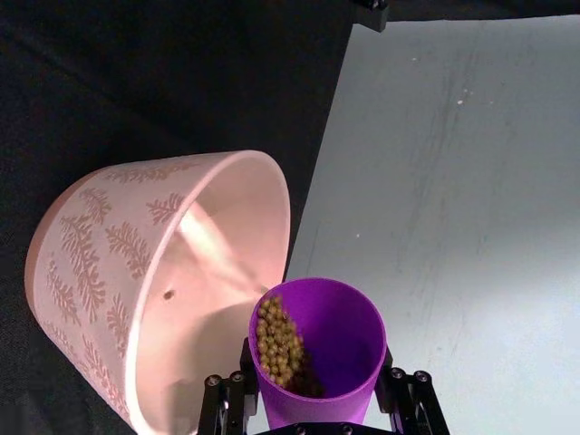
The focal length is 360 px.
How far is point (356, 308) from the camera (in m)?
0.156
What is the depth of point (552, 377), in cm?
63.5
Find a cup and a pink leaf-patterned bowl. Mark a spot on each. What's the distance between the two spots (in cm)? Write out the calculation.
Cup: at (339, 323), depth ≈ 16.3 cm
Pink leaf-patterned bowl: at (154, 258), depth ≈ 11.4 cm
Gap in the image plane ≈ 7.5 cm
Depth gap = 16.3 - 11.4 = 4.9 cm
Total distance = √(gap in the image plane² + depth gap²) = √(7.5² + 4.9²) = 9.0 cm
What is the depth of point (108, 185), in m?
0.150
